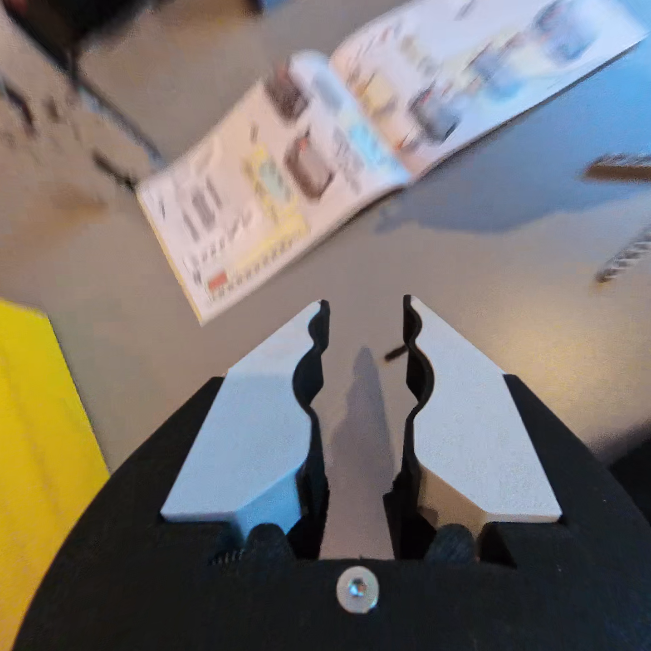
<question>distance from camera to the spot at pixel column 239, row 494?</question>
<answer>6.8 cm.</answer>
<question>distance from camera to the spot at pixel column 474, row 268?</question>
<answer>23.5 cm.</answer>
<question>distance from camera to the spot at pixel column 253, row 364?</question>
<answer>10.2 cm.</answer>
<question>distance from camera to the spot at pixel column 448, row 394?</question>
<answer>8.5 cm.</answer>
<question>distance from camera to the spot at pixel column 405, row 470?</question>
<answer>22.2 cm.</answer>
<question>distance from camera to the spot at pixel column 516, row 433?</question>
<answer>7.3 cm.</answer>
